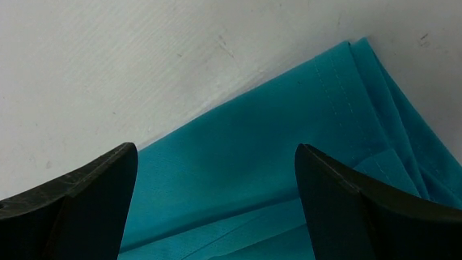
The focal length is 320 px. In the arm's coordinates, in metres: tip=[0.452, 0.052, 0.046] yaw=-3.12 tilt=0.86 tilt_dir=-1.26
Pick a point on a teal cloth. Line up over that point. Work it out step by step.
Teal cloth: at (216, 232)
Where the gripper would land: (230, 135)
Offset right in the image ≈ -0.004 m
Offset up in the image ≈ -0.053 m
Image right, in the arm's axes = (cos(yaw), sin(yaw)) = (cos(-3.12), sin(-3.12)) = (-1.000, -0.022)
Image up, in the arm's axes = (-sin(yaw), cos(yaw)) = (0.022, -1.000)
Move = offset right × image right + offset up × image up = -0.004 × (-1.000, -0.022) + (-0.053) × (0.022, -1.000) = (0.003, 0.053) m
Target = tip + move = (0.452, 0.052) + (0.003, 0.053) = (0.455, 0.105) m
Length of the move = √(0.003² + 0.053²) = 0.053 m
Lined up before the move (within 0.02 m)? 0.053 ≥ 0.02, so no
